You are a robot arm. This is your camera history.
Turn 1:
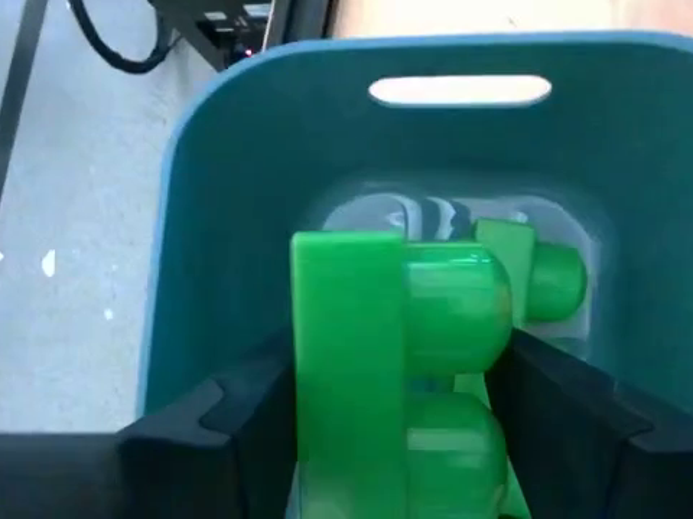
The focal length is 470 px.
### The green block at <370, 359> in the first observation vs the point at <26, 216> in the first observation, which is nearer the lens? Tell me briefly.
the green block at <370, 359> in the first observation

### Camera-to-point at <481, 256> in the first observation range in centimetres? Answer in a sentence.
The point at <481, 256> in the first observation sits about 8.6 cm away.

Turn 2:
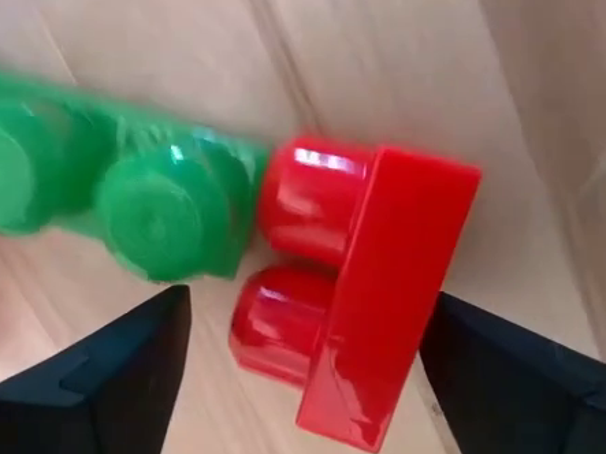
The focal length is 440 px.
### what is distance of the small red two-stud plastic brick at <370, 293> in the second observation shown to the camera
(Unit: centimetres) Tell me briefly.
Roughly 8.1 cm from the viewpoint.

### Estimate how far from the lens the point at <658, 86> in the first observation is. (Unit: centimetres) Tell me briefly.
I'd estimate 10.4 cm.

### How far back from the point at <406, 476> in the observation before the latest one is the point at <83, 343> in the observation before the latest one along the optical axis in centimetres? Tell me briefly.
I'd say 106.4 cm.

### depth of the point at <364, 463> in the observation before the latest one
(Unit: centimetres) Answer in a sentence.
The camera is 7.9 cm from the point at <364, 463> in the observation before the latest one.

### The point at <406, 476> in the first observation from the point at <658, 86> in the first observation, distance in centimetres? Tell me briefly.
Straight line: 10.1 cm.

